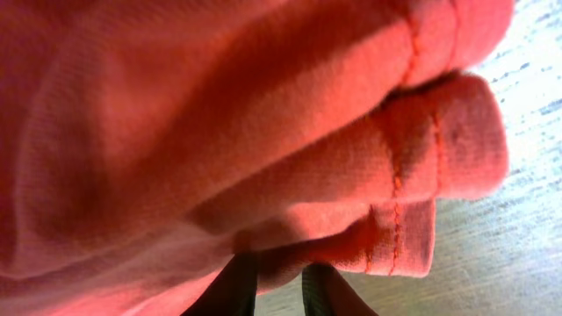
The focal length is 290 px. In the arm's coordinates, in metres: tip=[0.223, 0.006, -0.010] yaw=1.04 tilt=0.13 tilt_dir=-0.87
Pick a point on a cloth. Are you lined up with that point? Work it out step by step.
Cloth: at (204, 144)
Where the gripper would land: (277, 261)
Error right in the picture ≈ -0.013 m
Error up in the picture ≈ 0.053 m
Picture right, in the arm's axes = (cos(yaw), sin(yaw)) = (cos(1.04), sin(1.04)) = (0.506, 0.862)
Picture up, in the arm's axes = (-sin(yaw), cos(yaw)) = (-0.862, 0.506)
Move = error right × picture right + error up × picture up = -0.013 × (0.506, 0.862) + 0.053 × (-0.862, 0.506) = (-0.052, 0.016) m
New position = tip + move = (0.223, 0.006) + (-0.052, 0.016) = (0.171, 0.022) m
Distance to move = √((-0.052)² + 0.016²) = 0.054 m
Lined up (within 0.02 m)? 0.054 ≥ 0.02, so no
